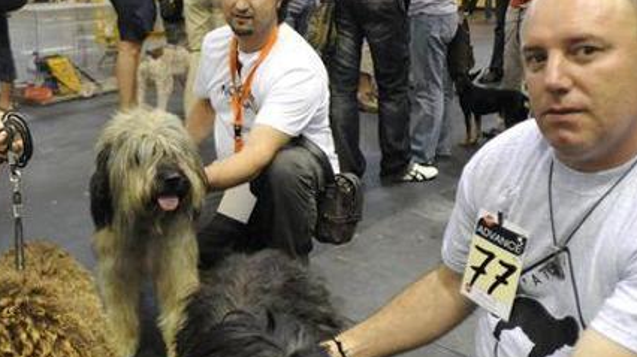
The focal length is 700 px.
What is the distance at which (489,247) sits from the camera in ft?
5.48

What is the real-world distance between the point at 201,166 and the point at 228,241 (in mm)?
448

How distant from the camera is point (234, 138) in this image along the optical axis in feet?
9.32

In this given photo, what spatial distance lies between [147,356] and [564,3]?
205 cm

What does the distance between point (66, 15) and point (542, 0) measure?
7295 millimetres

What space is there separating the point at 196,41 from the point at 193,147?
2975 millimetres

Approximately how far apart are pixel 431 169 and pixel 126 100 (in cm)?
248

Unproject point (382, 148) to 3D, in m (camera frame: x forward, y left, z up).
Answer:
(4.80, -0.40, 0.20)

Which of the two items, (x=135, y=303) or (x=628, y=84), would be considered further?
(x=135, y=303)

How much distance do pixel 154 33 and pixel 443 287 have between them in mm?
4963

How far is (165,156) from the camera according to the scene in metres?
2.41

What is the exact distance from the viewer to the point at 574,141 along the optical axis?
1.44 meters

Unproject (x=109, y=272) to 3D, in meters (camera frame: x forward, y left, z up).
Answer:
(2.61, 0.80, -0.36)

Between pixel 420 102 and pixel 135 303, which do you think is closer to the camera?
pixel 135 303

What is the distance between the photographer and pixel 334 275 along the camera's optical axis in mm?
3504

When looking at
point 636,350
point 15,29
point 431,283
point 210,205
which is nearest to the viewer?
point 636,350

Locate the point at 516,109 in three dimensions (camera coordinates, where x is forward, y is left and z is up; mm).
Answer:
(5028, -1290, 462)

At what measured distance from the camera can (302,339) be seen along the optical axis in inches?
56.5

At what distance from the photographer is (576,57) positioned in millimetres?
1391

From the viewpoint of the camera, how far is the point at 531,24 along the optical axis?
1460mm

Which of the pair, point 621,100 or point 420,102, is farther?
point 420,102

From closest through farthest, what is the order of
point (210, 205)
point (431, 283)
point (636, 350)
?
point (636, 350)
point (431, 283)
point (210, 205)

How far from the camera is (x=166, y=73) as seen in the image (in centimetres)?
604
